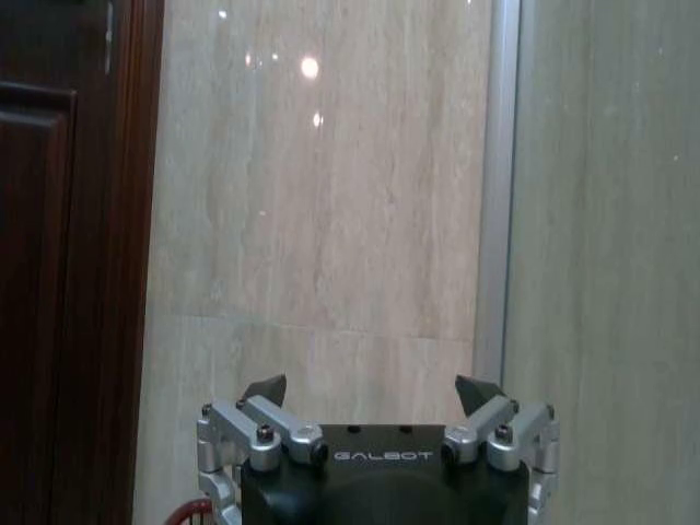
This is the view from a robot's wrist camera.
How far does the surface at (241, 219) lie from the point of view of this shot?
53.8 cm
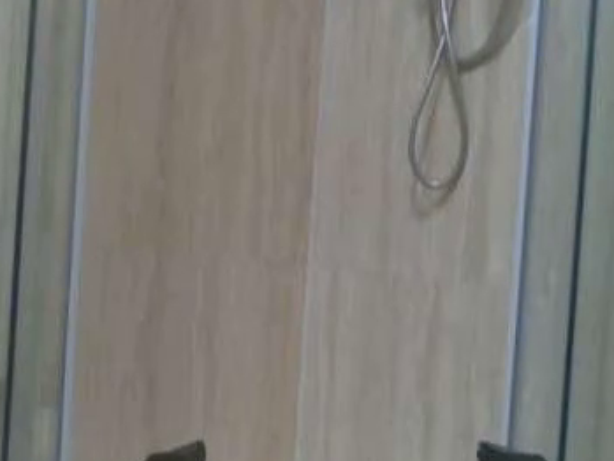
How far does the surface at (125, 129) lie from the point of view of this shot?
120.6 cm
